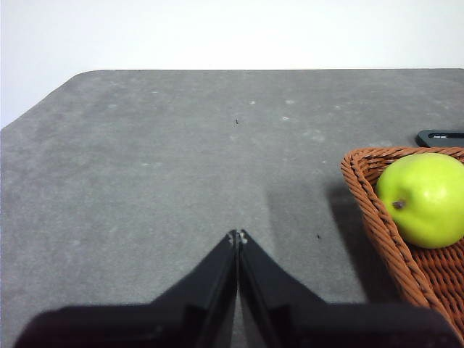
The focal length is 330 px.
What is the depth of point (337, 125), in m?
0.49
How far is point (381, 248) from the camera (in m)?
0.21
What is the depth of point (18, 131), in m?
0.47
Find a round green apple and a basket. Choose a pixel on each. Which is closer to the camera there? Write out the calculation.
Round green apple: at (419, 188), depth: about 23.2 cm
Basket: at (421, 280), depth: about 18.1 cm
Depths: 18.1 < 23.2
Closer to the camera: basket
